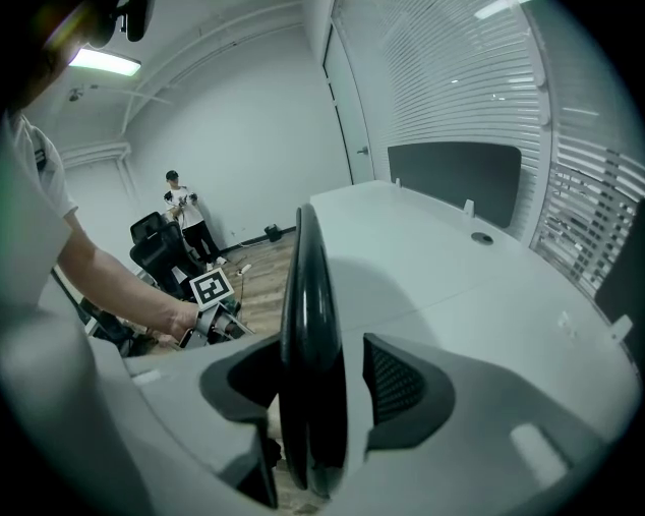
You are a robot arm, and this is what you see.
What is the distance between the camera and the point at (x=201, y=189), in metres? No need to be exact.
around 2.09 metres
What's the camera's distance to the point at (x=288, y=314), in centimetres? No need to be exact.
around 9 centimetres
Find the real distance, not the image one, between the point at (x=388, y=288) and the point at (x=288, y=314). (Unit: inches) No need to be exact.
around 10 inches
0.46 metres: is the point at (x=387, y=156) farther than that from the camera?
yes
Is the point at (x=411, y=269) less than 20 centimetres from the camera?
no
